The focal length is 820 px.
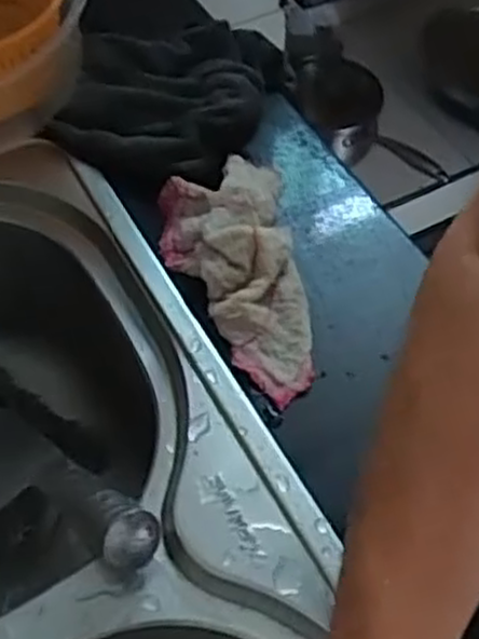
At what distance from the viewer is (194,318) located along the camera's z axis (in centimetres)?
50.8

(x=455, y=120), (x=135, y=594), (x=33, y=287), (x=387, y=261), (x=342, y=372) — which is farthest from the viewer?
(x=455, y=120)

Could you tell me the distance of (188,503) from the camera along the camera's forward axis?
17.41 inches

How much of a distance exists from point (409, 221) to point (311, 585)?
1209 mm

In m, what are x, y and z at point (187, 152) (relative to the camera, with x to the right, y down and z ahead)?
(-0.036, -0.116, 0.568)

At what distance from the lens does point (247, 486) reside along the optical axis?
17.63 inches

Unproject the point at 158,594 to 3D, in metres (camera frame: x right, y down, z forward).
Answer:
(-0.042, 0.141, 0.432)

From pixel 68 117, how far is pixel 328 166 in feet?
0.633

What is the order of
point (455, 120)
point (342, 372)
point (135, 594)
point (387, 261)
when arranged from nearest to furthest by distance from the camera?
point (135, 594) → point (342, 372) → point (387, 261) → point (455, 120)

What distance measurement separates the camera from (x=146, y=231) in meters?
0.557

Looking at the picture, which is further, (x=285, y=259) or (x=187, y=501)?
(x=285, y=259)

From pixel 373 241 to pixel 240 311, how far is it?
11.9cm

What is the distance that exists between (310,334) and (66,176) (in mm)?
213

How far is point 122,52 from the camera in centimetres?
60.8

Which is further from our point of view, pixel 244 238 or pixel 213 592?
pixel 244 238

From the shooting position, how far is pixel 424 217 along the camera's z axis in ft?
5.104

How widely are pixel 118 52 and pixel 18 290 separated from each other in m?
0.202

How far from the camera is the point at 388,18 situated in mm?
1560

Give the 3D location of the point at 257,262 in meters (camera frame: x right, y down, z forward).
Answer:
(0.011, -0.035, 0.506)

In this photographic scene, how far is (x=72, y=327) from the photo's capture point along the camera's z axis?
2.281 ft

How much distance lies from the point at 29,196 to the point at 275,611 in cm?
32.5

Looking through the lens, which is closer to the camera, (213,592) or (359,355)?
(213,592)

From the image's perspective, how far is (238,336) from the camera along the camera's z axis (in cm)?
49.5
